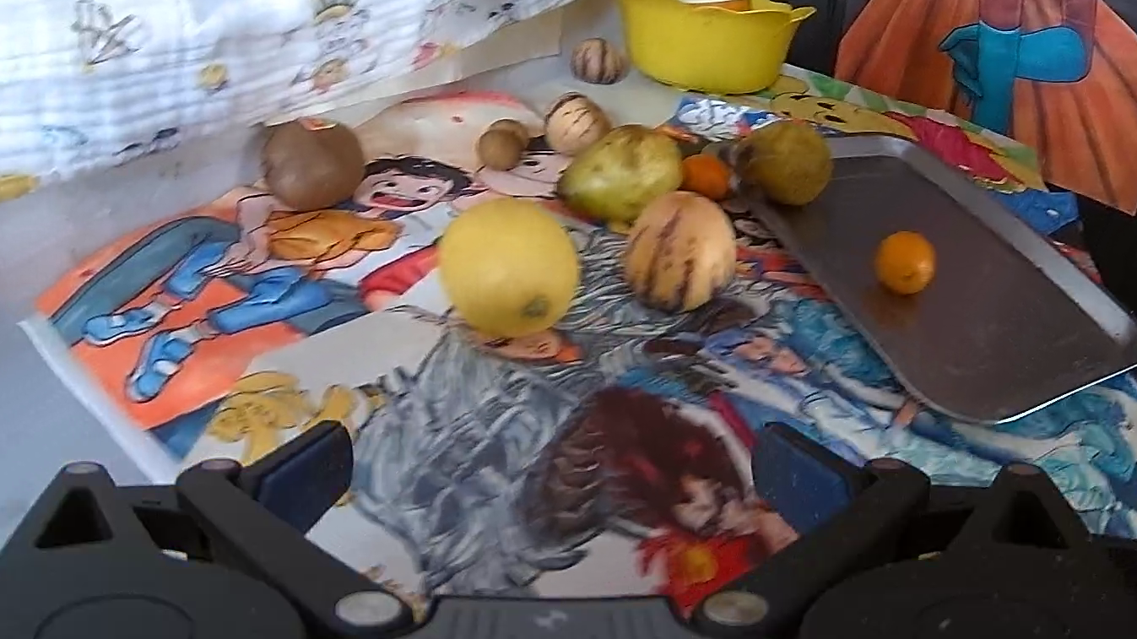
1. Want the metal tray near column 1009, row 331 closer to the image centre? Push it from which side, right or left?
right
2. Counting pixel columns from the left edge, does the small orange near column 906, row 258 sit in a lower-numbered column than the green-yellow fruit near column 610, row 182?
no
